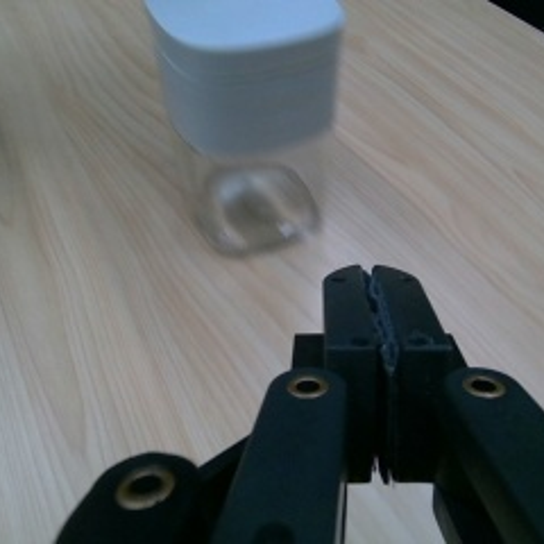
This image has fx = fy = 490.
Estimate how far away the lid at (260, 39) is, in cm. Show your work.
Real size ≈ 6.9 cm
Endpoints: (157, 39), (336, 39)
Size in pixels = 336 - 157 = 179 px
Distance from the camera = focal length * real size / size in pixels = 490 * 6.9 / 179 = 18.9 cm
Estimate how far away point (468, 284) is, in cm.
27.0
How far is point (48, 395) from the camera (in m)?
0.21
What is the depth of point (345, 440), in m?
0.06
